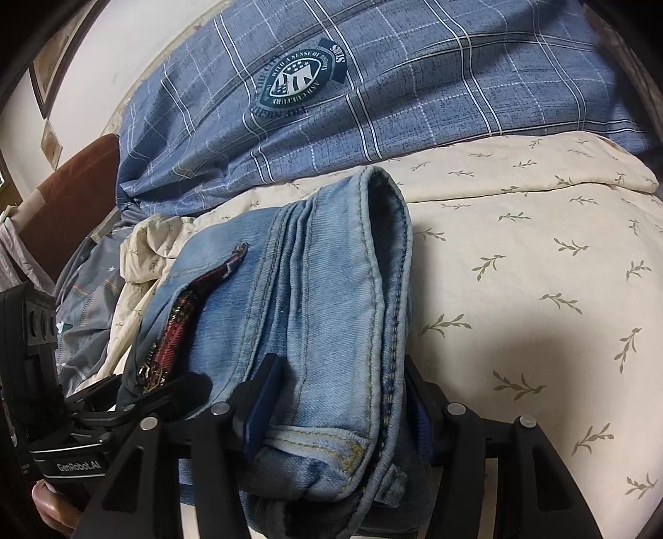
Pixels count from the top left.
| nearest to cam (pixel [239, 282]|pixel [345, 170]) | pixel [239, 282] |
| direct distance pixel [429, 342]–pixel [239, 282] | 0.107 m |
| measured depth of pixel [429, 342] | 0.123 m |
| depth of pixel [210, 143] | 0.312 m |
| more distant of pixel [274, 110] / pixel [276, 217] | pixel [274, 110] |
